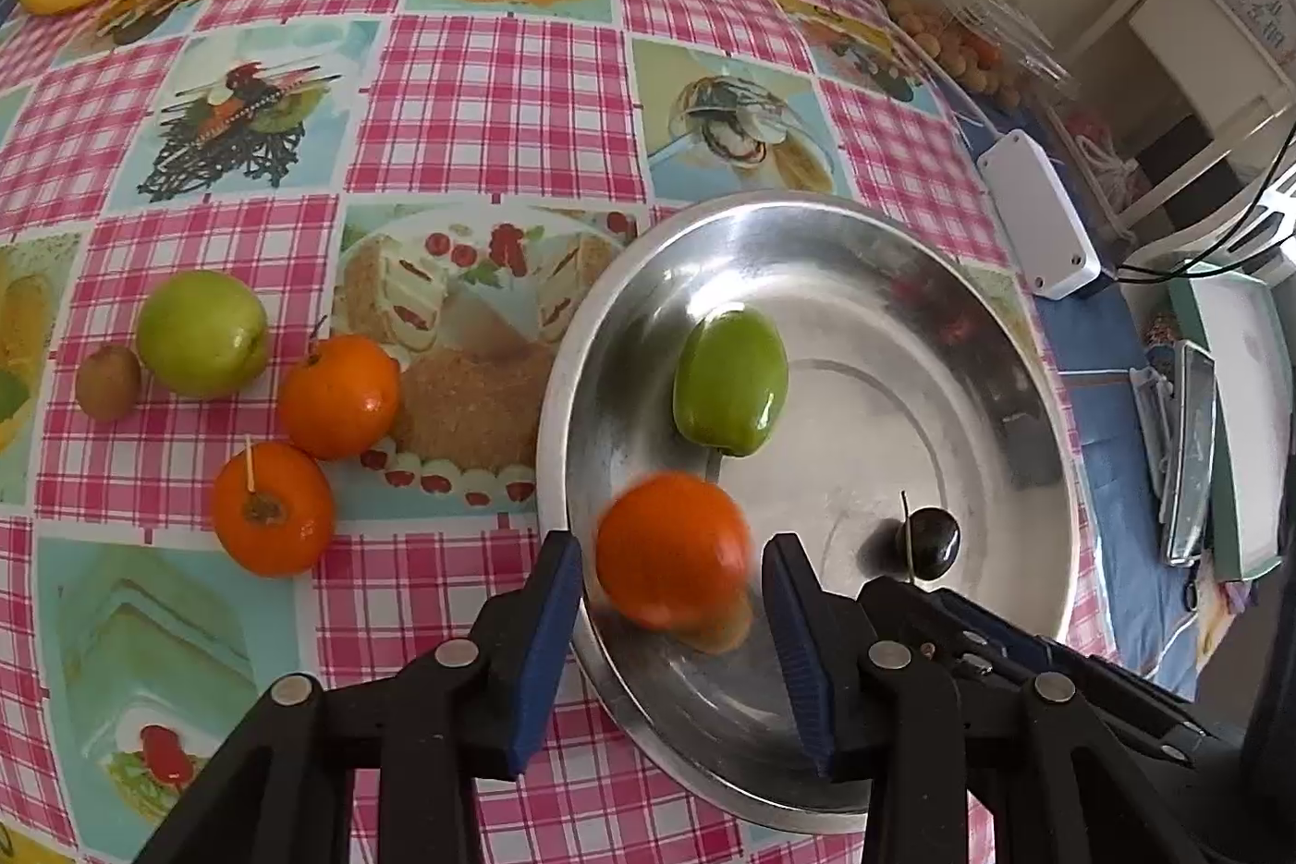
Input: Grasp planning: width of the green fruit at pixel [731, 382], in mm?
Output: In reality, the green fruit at pixel [731, 382] is 36 mm wide.
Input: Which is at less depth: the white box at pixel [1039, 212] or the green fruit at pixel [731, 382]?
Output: Comparing how far the white box at pixel [1039, 212] and the green fruit at pixel [731, 382] are from the camera, the nearer is the green fruit.
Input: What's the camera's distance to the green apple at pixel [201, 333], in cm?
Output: Measured from the camera, the green apple at pixel [201, 333] is 11.9 cm away.
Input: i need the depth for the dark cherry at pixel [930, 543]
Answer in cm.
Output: The estimated depth of the dark cherry at pixel [930, 543] from the camera is 18.9 cm.
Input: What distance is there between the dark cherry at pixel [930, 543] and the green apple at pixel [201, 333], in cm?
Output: The direct distance between the dark cherry at pixel [930, 543] and the green apple at pixel [201, 333] works out to 24.8 cm.
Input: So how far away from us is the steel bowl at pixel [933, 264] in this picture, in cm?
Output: Along the camera's viewing axis, the steel bowl at pixel [933, 264] is 22.9 cm out.
